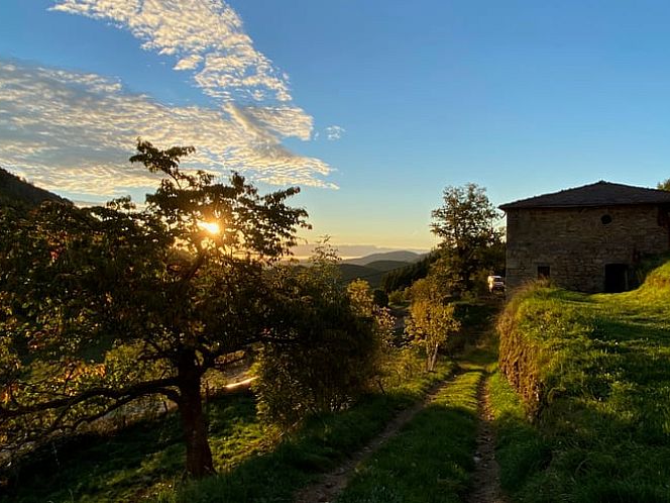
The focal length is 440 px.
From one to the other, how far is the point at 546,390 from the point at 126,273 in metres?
10.1

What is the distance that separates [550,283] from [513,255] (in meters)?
4.36

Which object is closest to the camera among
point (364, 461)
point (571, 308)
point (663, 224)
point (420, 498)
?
point (420, 498)

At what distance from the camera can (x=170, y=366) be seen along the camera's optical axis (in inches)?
593

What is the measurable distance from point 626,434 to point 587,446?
21.7 inches

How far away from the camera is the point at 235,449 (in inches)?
810

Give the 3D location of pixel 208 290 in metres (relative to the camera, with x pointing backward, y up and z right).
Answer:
(-12.30, -1.09, -3.54)

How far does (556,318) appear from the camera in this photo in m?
13.9

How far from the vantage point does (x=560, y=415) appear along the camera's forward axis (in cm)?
821

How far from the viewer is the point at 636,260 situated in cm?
2626

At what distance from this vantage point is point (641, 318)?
42.2 ft

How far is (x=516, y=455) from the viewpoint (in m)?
8.58

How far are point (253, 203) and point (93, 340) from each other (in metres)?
5.86

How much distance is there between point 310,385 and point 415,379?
10.9 m

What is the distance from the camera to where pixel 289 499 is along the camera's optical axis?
761 cm

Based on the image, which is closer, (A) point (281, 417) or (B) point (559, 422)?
(B) point (559, 422)

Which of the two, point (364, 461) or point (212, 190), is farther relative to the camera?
point (212, 190)

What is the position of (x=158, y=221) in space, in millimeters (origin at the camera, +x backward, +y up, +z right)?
(-12181, 821, -4871)

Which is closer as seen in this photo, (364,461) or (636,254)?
(364,461)

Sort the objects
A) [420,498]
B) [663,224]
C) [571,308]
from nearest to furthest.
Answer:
[420,498]
[571,308]
[663,224]

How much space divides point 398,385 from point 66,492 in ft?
48.0

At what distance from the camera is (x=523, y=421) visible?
1144 cm

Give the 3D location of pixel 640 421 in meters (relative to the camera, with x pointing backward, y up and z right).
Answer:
(-6.63, -2.55, 4.57)
